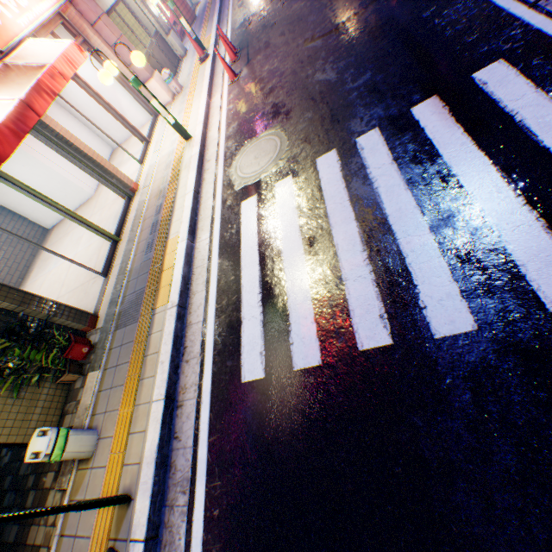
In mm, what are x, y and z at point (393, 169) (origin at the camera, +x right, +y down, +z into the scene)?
(1529, -1383, 3584)

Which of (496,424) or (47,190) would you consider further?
(47,190)

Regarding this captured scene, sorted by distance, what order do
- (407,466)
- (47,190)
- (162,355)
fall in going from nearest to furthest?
(407,466), (162,355), (47,190)

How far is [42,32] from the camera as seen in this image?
22.5ft

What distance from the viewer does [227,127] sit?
693 cm

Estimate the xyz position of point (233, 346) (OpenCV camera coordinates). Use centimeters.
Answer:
(-57, 94, 369)

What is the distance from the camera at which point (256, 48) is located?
834 centimetres

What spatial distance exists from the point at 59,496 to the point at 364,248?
538 cm

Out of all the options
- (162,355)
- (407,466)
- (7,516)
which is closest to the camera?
(407,466)

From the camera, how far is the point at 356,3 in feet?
20.3

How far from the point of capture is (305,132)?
16.4 ft

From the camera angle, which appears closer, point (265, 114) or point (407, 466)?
point (407, 466)

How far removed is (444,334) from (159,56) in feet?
43.6

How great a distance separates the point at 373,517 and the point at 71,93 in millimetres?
13448

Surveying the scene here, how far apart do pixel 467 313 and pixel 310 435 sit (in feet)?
6.07

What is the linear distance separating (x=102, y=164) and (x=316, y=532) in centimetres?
809

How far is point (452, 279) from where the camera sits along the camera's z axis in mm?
2633

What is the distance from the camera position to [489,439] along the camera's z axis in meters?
2.02

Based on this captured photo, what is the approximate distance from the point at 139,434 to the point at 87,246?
247 inches

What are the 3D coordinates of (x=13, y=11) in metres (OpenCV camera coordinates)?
(-5.40, -5.43, 5.67)

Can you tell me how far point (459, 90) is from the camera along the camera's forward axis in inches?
141

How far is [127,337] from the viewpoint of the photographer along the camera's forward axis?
15.5ft

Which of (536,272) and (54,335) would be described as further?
(54,335)
